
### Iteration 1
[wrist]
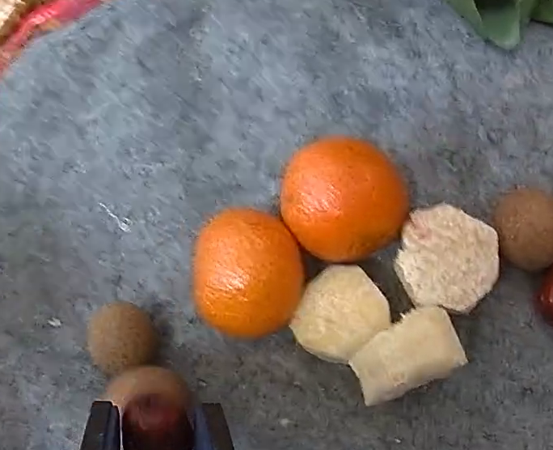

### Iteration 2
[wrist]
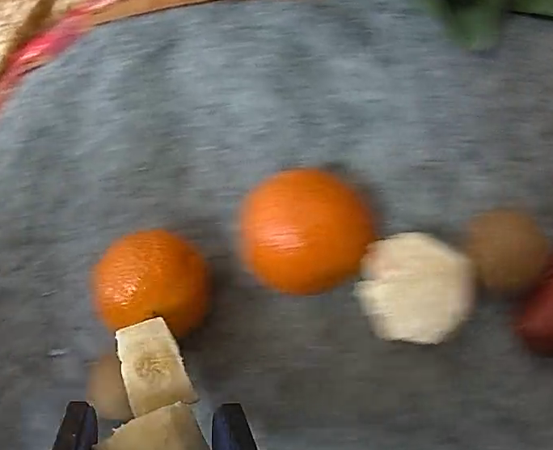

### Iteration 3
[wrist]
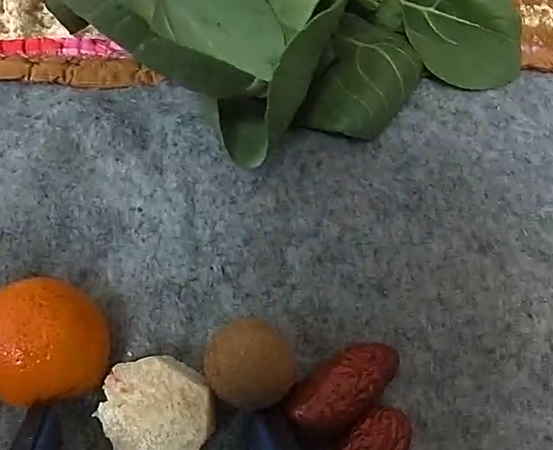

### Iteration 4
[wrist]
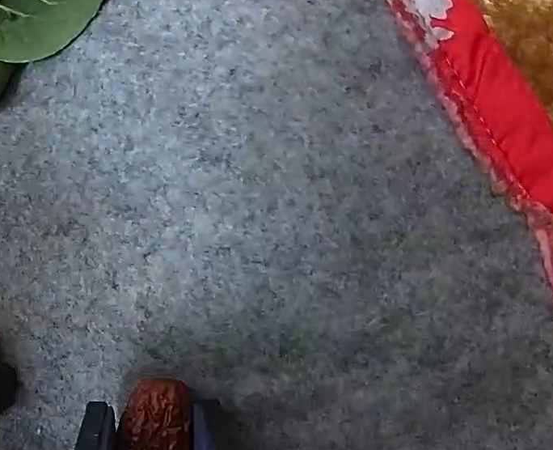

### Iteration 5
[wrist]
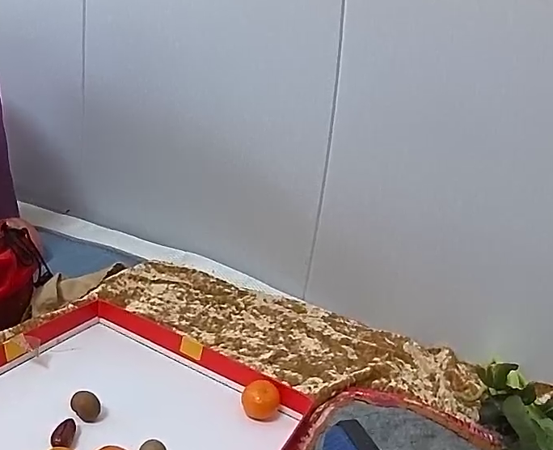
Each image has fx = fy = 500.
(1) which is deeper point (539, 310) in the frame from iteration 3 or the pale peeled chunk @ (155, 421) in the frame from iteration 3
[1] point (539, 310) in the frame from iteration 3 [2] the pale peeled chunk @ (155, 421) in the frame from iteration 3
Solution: [1]
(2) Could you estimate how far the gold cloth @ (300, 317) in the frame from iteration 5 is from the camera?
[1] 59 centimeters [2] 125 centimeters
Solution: [1]
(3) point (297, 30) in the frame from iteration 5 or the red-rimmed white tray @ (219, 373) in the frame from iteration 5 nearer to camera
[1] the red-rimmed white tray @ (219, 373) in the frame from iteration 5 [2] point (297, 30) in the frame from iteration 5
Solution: [1]
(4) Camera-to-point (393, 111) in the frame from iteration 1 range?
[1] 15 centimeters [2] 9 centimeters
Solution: [1]
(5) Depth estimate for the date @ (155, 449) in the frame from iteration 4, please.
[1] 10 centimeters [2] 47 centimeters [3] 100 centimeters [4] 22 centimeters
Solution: [1]
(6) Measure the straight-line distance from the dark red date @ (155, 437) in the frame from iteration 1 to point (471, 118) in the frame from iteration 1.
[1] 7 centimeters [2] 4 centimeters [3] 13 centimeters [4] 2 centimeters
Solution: [3]
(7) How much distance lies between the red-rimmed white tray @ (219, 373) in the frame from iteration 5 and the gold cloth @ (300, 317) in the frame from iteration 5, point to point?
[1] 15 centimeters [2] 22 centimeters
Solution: [1]
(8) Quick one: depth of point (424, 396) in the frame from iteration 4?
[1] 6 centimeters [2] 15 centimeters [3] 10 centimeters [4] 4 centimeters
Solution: [3]
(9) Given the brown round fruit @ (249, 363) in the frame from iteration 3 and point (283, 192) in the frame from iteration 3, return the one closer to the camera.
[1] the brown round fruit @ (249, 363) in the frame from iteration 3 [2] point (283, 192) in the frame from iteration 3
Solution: [1]
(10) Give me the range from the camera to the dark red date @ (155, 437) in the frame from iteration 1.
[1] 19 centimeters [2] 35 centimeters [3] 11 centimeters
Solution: [3]
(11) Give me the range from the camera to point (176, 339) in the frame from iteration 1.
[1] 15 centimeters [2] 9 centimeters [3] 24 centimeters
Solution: [1]
